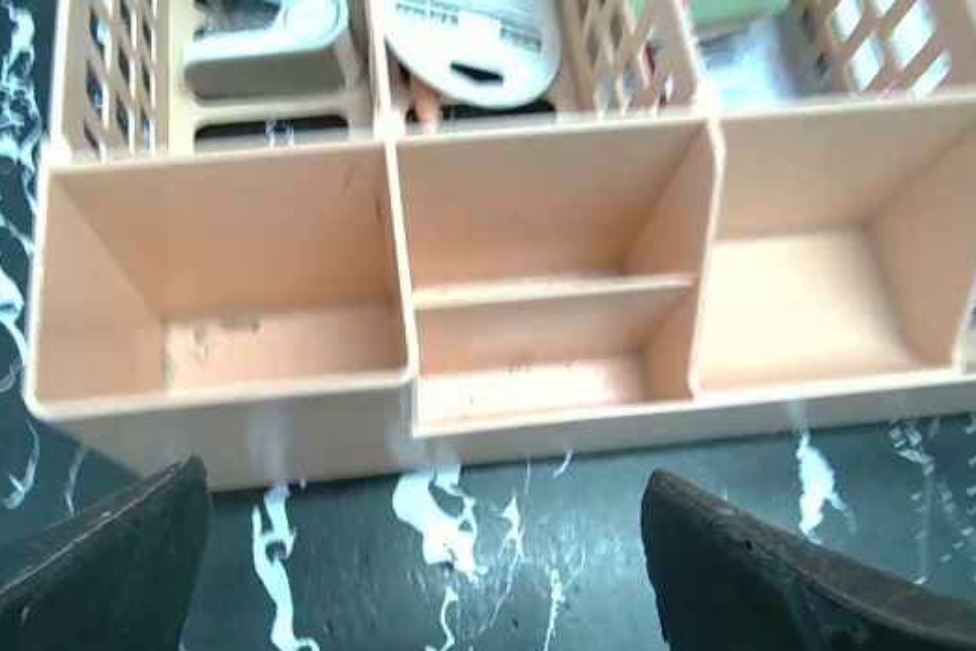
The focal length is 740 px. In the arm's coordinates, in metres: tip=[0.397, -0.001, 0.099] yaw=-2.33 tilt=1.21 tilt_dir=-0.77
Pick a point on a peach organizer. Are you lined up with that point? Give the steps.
Peach organizer: pixel (649, 262)
Going straight down, the gripper lands at: (412, 547)
Offset right in the picture ≈ 0.071 m
Offset up in the picture ≈ 0.083 m
Picture right, in the arm's axes = (cos(yaw), sin(yaw)) = (cos(-2.33), sin(-2.33)) = (-0.688, -0.725)
Picture up, in the arm's axes = (-sin(yaw), cos(yaw)) = (0.725, -0.688)
Move = offset right × picture right + offset up × picture up = 0.071 × (-0.688, -0.725) + 0.083 × (0.725, -0.688) = (0.011, -0.109) m
Goal = tip + move = (0.397, -0.001) + (0.011, -0.109) = (0.408, -0.110) m
Length of the move = √(0.011² + (-0.109)²) = 0.110 m
Lined up (within 0.02 m)? 0.110 ≥ 0.02, so no
